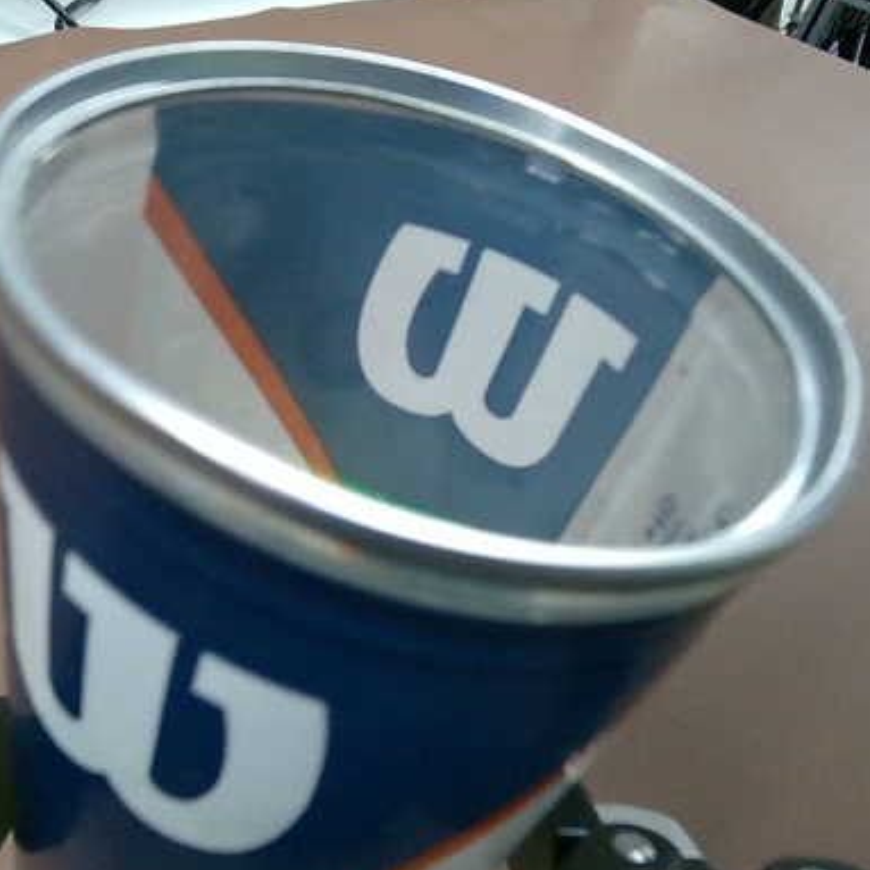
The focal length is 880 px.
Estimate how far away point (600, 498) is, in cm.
11.5
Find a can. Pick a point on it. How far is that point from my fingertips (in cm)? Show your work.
Where the fingertips would meet: pixel (258, 762), depth ~ 16.4 cm
Can: pixel (410, 403), depth ~ 13.2 cm
Forward = object depth - fingertip depth = 13.2 - 16.4 = -3.2 cm
Right of the fingertips ~ 2.5 cm
Down from the fingertips ~ -6.6 cm
Straight-line distance = sqrt(forward**2 + right**2 + down**2) = sqrt((-3.2)**2 + 2.5**2 + (-6.6)**2) = 7.7 cm
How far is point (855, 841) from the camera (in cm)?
26.6
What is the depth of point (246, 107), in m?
0.111
